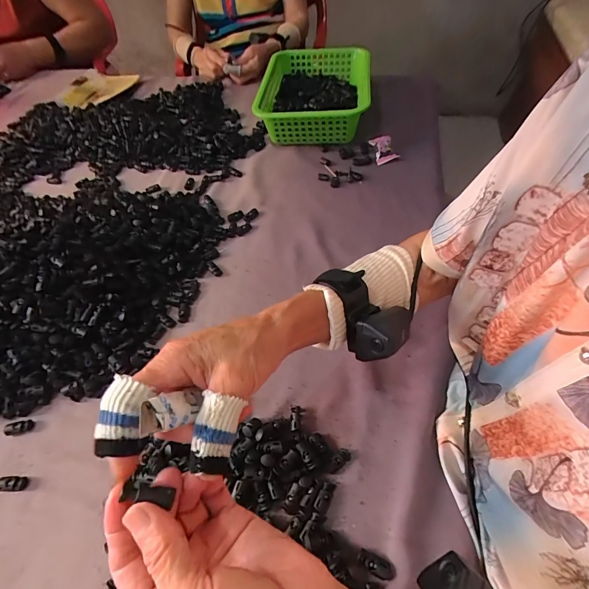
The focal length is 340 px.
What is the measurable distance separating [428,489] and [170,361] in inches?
11.18

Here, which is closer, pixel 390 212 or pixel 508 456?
pixel 508 456

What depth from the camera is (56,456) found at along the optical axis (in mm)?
379

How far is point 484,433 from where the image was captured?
0.315m

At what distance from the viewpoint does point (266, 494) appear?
33.8 cm

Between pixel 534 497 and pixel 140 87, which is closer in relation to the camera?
pixel 534 497

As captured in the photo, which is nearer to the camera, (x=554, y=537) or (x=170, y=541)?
(x=170, y=541)

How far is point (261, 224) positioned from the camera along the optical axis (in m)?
0.578

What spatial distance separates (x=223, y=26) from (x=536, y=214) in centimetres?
113.5

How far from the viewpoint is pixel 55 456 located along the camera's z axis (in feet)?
1.245

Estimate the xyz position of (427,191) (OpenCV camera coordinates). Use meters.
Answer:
(0.230, -0.178, 0.588)

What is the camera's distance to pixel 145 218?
534 millimetres

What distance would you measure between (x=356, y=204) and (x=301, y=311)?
15.39 inches

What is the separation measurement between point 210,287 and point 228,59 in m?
0.688

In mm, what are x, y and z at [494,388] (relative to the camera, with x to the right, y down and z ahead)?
(185, 87, 314)

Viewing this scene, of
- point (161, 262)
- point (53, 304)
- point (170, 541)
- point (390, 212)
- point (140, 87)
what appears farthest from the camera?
point (140, 87)

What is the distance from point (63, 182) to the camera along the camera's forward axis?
69.5cm

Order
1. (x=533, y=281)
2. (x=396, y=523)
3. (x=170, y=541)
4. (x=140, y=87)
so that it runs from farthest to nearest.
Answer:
(x=140, y=87), (x=396, y=523), (x=533, y=281), (x=170, y=541)

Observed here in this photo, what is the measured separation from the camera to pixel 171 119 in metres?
0.774

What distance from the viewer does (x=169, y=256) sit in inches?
20.04

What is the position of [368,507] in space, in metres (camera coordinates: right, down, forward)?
(0.073, 0.208, 0.332)

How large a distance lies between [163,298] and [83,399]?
6.23 inches

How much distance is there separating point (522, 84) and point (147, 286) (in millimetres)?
1773
